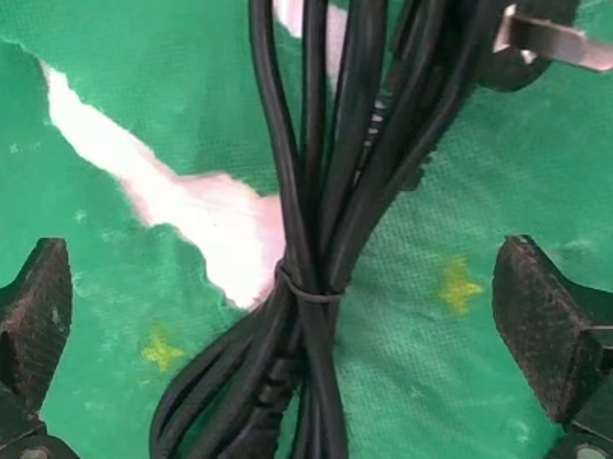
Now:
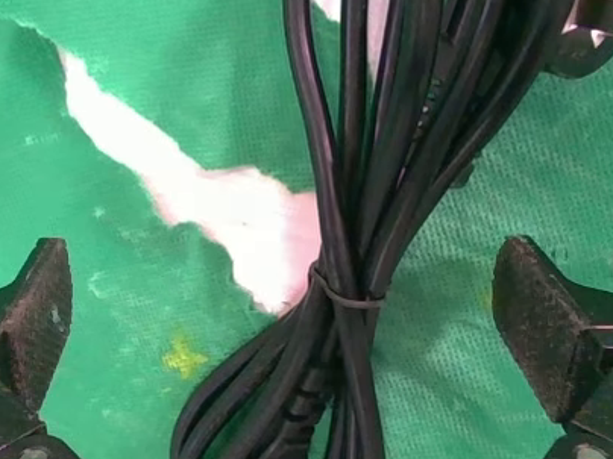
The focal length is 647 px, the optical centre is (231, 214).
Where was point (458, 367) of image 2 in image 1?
[415, 356]
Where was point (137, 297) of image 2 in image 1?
[117, 295]
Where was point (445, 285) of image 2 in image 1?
[401, 280]
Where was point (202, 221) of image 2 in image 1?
[177, 223]
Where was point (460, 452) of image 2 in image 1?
[418, 435]
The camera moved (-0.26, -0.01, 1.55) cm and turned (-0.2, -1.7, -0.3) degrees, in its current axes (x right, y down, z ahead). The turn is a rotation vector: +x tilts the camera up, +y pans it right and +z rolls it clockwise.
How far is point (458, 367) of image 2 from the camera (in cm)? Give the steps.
In image 1: (415, 356)
Lens distortion: small
Without the rotation = (415, 356) rotated by (0.2, 1.7, 0.3) degrees = (435, 356)
Parallax in x = 435 − 458 = -23 px
Pixels from centre = 435 − 231 = 204 px
Depth = (focal length × move right − pixels from centre × move ahead) ÷ parallax = (647 × (-0.26) − 204 × 1.55) ÷ (-23) = (-168.22 − 316.2) ÷ (-23) = -484.42 ÷ (-23) = 21.1 cm
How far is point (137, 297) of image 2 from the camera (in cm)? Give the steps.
In image 1: (117, 295)
Lens distortion: small
Without the rotation = (117, 295) rotated by (0.2, 1.7, 0.3) degrees = (136, 292)
Parallax in y = 292 − 297 = -5 px, too small to triangulate
Depth ≈ 22.3 cm
